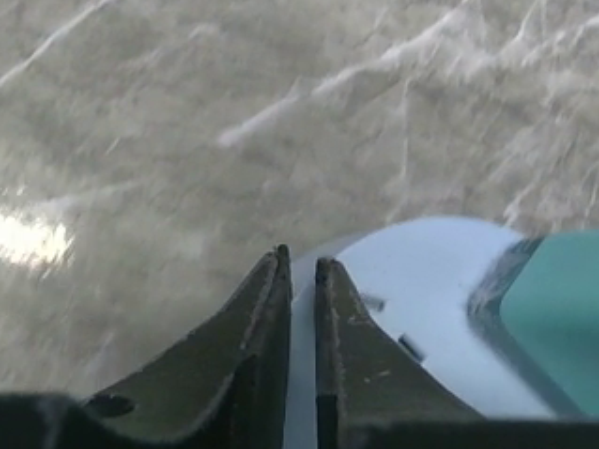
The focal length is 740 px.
The distance from the camera to the spot at x=92, y=185 is 16.9 cm.
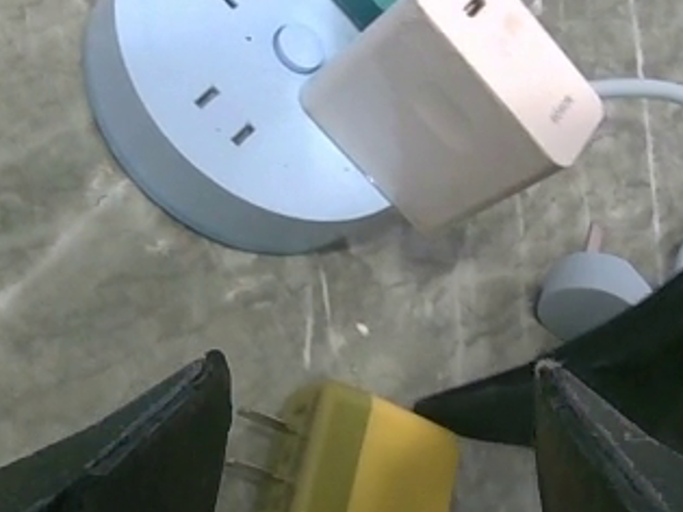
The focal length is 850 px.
The distance from the camera to the spot at x=363, y=421 is 21.6 cm.
